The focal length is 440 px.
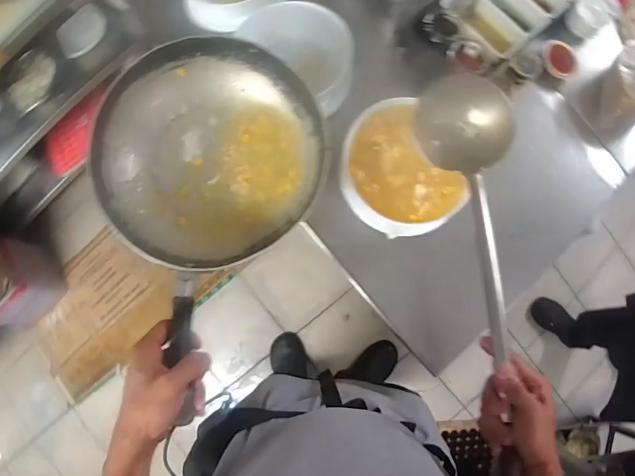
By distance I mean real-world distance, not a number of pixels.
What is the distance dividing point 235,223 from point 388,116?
261 mm

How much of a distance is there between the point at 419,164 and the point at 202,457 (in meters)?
0.509

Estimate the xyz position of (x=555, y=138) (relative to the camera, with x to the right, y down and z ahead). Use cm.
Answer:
(41.1, -16.9, 65.9)

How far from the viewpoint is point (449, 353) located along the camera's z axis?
619mm

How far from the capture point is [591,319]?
1.262 metres

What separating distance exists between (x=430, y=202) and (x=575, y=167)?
310mm

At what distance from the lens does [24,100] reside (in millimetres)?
1051

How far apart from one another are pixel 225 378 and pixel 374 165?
45.18 inches

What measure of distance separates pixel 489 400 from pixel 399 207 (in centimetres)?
28.3

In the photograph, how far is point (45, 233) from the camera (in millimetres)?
1408

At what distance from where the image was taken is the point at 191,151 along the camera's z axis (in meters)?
0.560

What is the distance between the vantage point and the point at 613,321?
120.3 cm

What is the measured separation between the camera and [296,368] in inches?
57.57

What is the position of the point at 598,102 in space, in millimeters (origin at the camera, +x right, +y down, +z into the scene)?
(527, -250, 667)

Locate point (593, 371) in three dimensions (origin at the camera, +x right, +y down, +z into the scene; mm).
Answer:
(1106, 562, 1455)

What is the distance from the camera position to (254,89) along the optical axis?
1.818 feet

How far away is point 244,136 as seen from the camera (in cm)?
56.9
